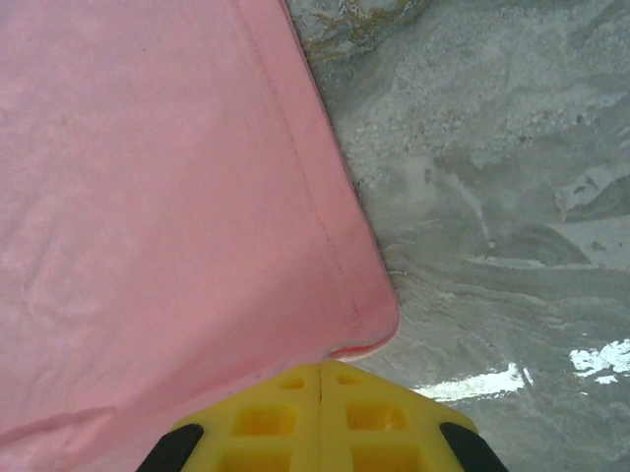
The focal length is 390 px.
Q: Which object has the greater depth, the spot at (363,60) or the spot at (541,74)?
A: The spot at (363,60).
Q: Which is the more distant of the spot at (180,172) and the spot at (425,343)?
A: That's the spot at (180,172).
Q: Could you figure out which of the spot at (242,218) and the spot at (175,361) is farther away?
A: The spot at (175,361), by depth.
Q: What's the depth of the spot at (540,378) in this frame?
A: 139 millimeters, roughly.
